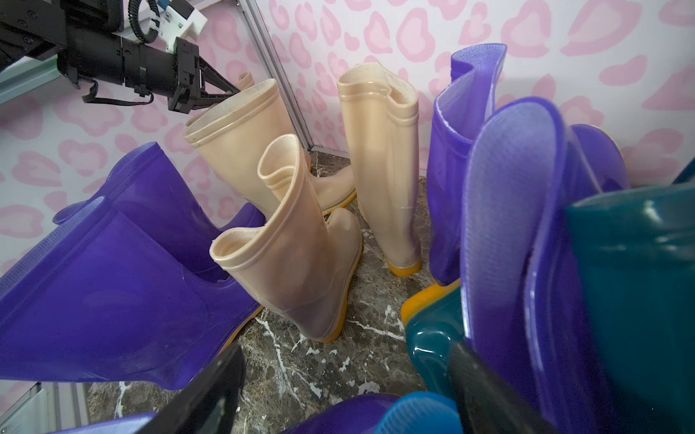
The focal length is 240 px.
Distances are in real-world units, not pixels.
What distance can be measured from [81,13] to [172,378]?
45.8 centimetres

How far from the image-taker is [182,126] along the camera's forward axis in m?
0.56

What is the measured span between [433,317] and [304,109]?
630 millimetres

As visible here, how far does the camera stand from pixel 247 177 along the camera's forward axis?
14.14 inches

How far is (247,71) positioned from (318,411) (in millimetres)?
697

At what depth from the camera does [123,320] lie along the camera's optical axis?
0.947ft

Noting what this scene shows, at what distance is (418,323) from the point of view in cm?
30.1

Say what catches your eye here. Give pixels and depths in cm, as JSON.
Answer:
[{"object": "teal boot", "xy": [428, 338], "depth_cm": 28.6}, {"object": "purple boot", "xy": [105, 293], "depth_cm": 26.9}]

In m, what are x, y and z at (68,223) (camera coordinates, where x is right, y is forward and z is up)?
(-0.294, 0.258, -0.005)

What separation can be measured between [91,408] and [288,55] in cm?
78.1

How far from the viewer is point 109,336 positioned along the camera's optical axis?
281 millimetres

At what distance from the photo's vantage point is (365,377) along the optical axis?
0.33 m

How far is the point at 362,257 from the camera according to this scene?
45.8 cm

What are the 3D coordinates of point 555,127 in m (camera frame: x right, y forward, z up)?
(0.079, 0.091, 0.032)

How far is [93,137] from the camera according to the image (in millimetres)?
458

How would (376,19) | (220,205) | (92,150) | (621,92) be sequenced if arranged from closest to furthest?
1. (621,92)
2. (376,19)
3. (92,150)
4. (220,205)

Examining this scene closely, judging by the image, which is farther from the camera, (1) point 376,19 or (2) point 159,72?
(1) point 376,19

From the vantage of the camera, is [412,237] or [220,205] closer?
[412,237]
